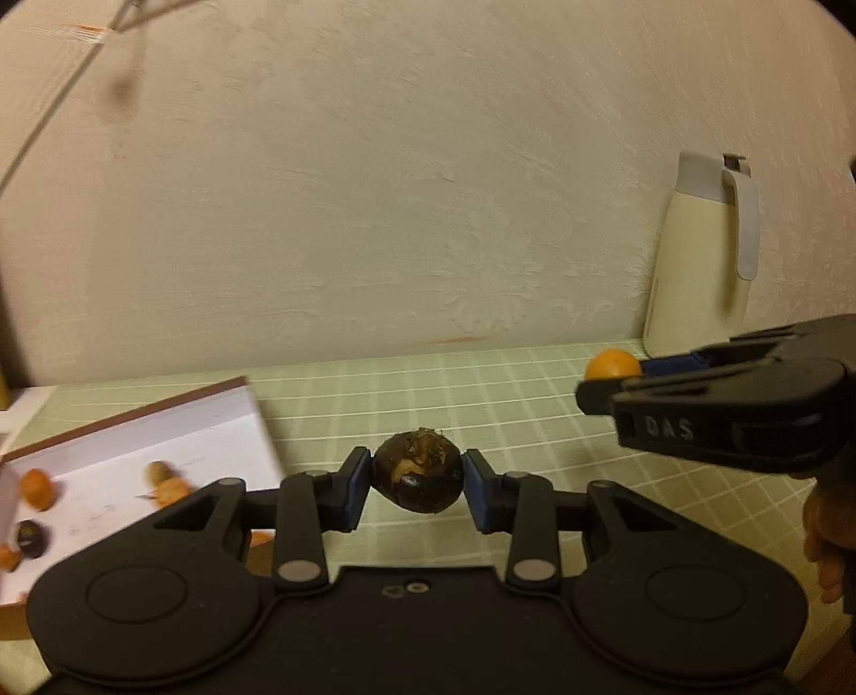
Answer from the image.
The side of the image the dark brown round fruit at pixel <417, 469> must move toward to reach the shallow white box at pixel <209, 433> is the left.
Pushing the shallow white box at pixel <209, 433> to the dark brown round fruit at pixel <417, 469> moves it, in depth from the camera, closer
